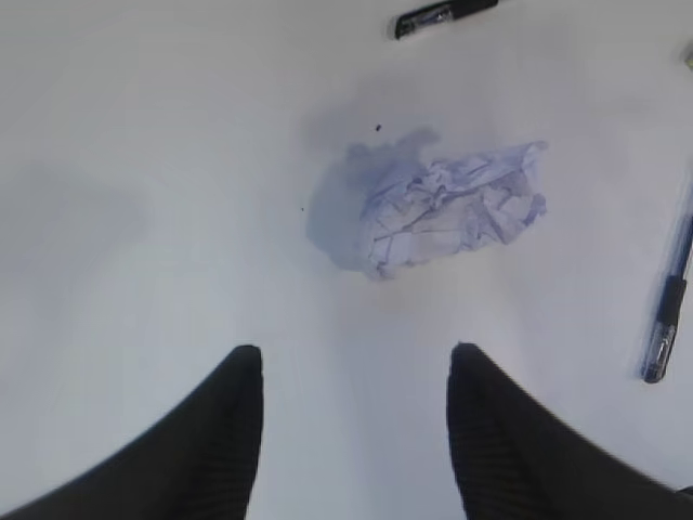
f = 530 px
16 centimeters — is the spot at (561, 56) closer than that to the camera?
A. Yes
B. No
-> B. No
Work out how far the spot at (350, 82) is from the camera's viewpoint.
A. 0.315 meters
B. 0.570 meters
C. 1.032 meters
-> A. 0.315 meters
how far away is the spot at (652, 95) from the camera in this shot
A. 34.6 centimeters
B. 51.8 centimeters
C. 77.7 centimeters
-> A. 34.6 centimeters
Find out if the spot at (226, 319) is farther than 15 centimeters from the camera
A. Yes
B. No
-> A. Yes
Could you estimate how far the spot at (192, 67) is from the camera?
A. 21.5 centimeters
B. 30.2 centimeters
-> B. 30.2 centimeters
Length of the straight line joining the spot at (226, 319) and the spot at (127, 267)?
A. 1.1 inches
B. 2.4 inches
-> B. 2.4 inches
